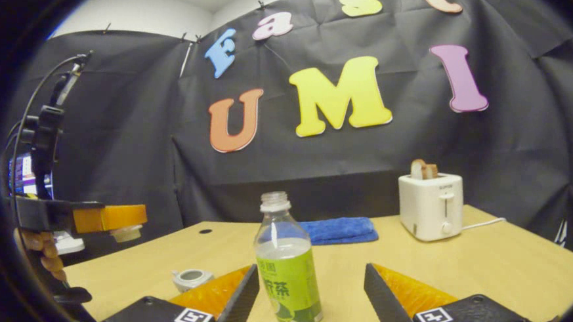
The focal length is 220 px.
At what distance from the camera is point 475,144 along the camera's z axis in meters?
0.546

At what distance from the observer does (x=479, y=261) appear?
228 millimetres

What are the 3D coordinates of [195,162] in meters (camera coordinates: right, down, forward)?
(-0.472, -0.006, 1.054)

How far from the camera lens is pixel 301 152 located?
834 millimetres

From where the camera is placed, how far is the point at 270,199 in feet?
0.716

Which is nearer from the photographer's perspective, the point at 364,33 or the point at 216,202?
the point at 364,33

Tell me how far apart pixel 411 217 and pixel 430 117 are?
42.3 cm

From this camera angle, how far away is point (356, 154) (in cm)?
74.0

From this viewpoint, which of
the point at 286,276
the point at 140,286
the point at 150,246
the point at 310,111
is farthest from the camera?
the point at 310,111

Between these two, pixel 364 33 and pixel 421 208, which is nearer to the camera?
pixel 421 208

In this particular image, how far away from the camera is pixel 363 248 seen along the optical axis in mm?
433

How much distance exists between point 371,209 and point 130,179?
3.685 ft

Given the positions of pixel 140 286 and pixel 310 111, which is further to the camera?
pixel 310 111

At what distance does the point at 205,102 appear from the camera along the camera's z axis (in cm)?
112.3

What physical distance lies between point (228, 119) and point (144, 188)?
569 mm

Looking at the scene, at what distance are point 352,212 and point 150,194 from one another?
0.926 m

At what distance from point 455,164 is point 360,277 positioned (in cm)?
58.2

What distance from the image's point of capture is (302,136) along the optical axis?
841 millimetres

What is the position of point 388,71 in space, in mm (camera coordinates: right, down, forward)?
(368, -397, 691)

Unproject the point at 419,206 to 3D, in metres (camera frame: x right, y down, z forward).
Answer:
(0.291, 0.104, 0.400)

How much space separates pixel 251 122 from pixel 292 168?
0.317m

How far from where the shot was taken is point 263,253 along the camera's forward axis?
19.2 cm

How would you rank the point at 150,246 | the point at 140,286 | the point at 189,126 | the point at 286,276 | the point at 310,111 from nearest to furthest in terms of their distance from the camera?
the point at 286,276
the point at 140,286
the point at 150,246
the point at 310,111
the point at 189,126
